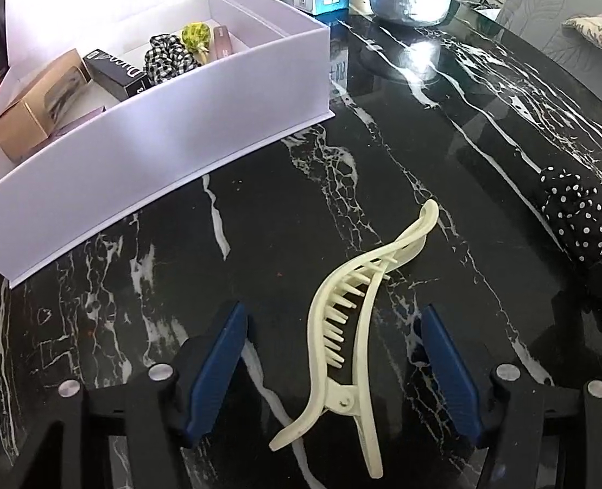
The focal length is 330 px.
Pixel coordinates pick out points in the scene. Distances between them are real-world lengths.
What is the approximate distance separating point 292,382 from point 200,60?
0.781 feet

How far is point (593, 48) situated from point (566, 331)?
46.3 cm

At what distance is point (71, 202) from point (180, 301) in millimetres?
75

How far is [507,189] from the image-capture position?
0.153 meters

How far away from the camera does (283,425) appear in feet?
0.353

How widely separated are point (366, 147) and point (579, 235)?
123 mm

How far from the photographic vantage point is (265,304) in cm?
13.2

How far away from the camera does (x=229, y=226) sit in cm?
15.2

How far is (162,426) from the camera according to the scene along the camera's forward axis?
0.197ft

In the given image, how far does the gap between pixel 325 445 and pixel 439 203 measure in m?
0.119

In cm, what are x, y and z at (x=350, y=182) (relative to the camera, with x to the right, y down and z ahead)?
(2.5, -3.1, 16.1)

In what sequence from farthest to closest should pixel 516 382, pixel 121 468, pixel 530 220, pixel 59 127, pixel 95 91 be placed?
pixel 95 91 > pixel 59 127 > pixel 530 220 > pixel 121 468 > pixel 516 382

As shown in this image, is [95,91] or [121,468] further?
[95,91]

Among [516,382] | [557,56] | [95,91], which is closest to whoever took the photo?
[516,382]

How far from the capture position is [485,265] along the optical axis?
0.435ft

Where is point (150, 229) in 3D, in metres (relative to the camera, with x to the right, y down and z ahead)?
(-0.075, -0.006, 0.155)

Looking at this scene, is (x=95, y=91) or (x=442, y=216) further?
(x=95, y=91)

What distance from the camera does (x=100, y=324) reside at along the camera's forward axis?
0.130 metres

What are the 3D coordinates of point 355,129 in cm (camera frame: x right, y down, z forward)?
(3.1, -6.6, 18.2)

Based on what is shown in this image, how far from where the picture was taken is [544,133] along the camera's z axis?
0.176 metres

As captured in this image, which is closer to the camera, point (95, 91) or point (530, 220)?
point (530, 220)

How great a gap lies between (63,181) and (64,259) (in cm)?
4.9

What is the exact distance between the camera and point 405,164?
16.5cm
